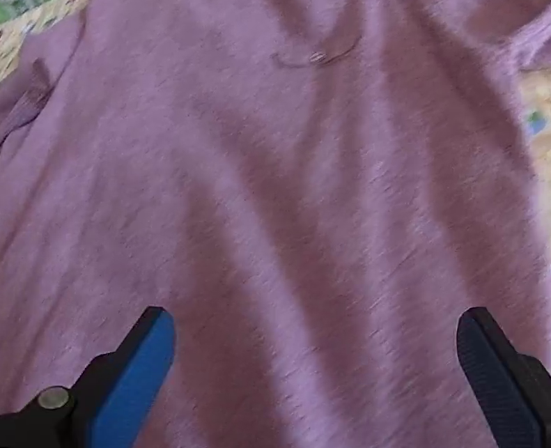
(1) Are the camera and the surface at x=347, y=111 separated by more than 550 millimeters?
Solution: No.
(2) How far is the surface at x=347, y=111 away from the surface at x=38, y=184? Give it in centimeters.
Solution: Close to 25.2 centimeters.
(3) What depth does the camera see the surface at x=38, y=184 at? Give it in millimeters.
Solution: The depth is 316 millimeters.
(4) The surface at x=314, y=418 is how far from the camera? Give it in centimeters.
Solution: 18.3 centimeters from the camera.
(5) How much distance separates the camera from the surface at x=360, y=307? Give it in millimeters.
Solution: Roughly 203 millimeters.
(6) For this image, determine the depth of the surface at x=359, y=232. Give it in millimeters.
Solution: 223 millimeters.
